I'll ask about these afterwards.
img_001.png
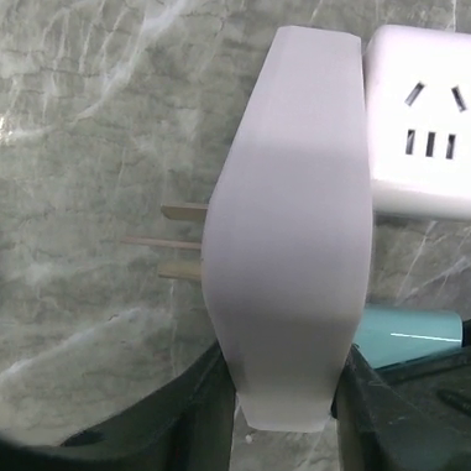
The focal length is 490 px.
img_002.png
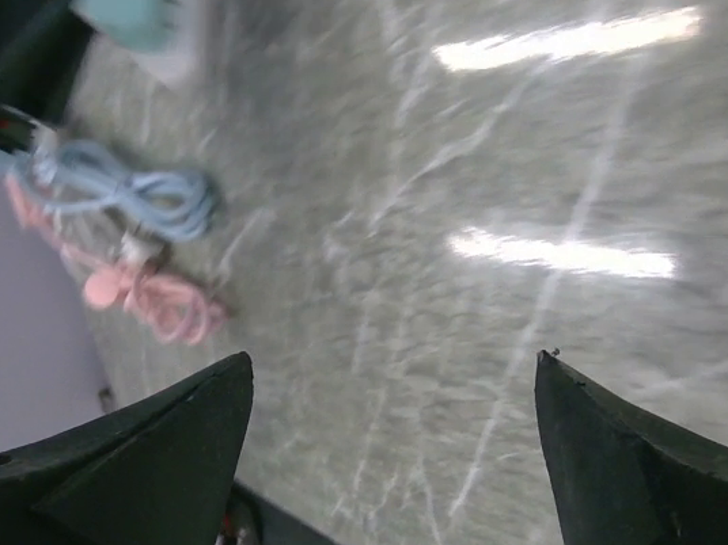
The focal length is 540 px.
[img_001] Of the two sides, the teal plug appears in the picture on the right.
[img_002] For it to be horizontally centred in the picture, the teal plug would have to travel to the right.
